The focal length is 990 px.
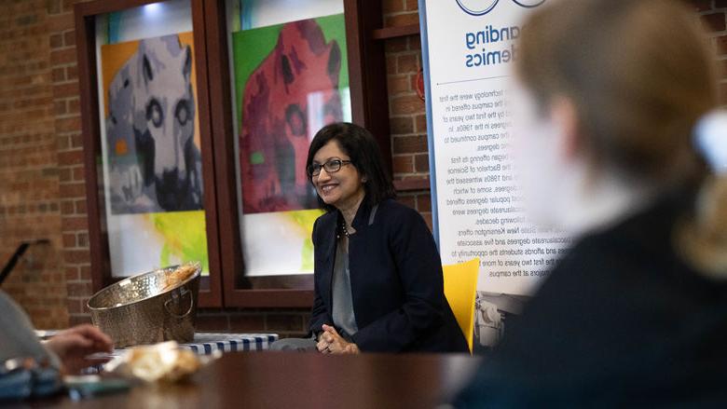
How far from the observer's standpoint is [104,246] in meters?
5.55

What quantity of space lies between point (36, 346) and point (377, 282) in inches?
67.0

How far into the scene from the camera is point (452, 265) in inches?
150

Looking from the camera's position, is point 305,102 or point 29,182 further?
point 29,182

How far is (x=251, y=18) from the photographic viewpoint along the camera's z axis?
16.7ft

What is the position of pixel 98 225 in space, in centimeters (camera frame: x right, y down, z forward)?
(-148, 12, 553)

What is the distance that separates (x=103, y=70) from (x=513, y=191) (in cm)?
267

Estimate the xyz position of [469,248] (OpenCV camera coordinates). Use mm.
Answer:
(440, 182, 4113)

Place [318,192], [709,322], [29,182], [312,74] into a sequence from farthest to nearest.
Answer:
[29,182] → [312,74] → [318,192] → [709,322]

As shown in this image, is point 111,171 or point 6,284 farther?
point 6,284

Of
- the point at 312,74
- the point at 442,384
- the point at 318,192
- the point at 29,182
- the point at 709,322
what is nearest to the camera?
the point at 709,322

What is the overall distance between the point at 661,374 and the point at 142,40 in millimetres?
4843

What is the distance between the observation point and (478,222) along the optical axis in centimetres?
408

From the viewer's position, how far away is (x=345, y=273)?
3.59m

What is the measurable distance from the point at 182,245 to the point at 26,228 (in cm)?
209

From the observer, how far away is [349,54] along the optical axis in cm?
470

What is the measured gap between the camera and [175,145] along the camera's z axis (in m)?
5.32

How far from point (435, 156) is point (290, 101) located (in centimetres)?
109

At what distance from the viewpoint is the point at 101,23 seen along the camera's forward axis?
5.55 meters

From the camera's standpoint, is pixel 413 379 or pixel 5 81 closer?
pixel 413 379

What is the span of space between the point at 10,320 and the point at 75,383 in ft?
0.73

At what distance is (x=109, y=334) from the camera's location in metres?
3.60

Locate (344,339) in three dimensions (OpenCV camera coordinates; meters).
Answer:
(-0.07, 0.47, 3.43)
